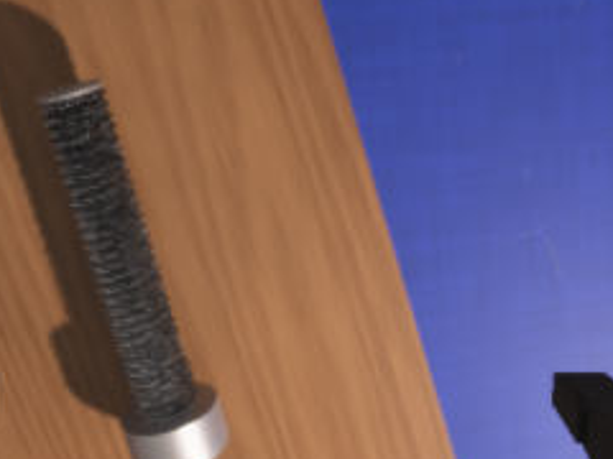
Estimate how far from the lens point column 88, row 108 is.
260 mm
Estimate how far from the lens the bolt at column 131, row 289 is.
273 mm
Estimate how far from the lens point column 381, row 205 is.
300 mm
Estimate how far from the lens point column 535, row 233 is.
307 mm
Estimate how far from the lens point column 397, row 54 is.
286 mm
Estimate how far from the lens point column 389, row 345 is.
312 mm
